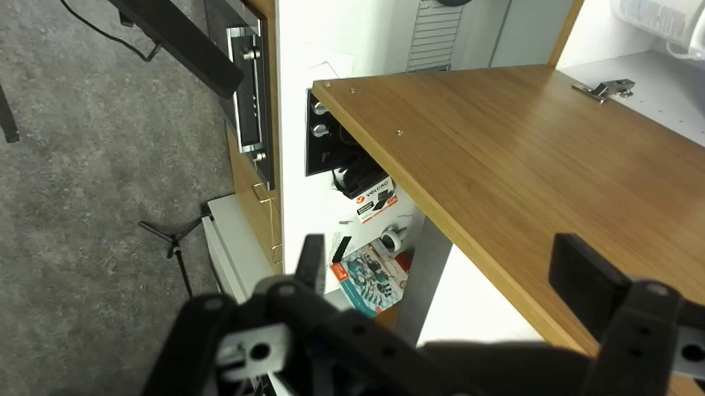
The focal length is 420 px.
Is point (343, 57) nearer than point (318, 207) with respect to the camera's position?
Yes

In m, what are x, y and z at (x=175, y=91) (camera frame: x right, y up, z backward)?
(-0.834, 0.505, -1.978)

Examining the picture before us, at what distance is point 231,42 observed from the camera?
129.2 cm

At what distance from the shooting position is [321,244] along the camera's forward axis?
0.464 feet

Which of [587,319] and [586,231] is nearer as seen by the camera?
[587,319]

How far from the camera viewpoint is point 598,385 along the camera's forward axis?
0.074m

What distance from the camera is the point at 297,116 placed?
1207 mm

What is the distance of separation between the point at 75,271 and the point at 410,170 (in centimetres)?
259.5

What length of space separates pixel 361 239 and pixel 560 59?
1.172m

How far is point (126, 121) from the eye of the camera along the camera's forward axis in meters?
1.954

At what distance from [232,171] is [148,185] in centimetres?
44.5

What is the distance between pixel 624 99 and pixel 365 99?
0.467 meters

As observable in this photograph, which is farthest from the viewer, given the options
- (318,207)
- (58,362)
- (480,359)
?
(58,362)

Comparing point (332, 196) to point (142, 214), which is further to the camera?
point (142, 214)

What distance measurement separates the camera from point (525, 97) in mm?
594

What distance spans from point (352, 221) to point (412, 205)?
0.304 metres

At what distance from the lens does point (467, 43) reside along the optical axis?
1333 mm

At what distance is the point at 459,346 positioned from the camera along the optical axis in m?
0.097

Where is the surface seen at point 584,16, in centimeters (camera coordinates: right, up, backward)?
(37.5, 29.5, -67.9)

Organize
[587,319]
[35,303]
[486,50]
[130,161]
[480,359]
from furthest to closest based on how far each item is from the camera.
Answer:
[35,303], [130,161], [486,50], [587,319], [480,359]

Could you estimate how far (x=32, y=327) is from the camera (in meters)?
2.477

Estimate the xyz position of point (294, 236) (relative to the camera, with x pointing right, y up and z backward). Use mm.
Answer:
(-214, -142, -1549)

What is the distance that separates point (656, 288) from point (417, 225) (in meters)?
1.844
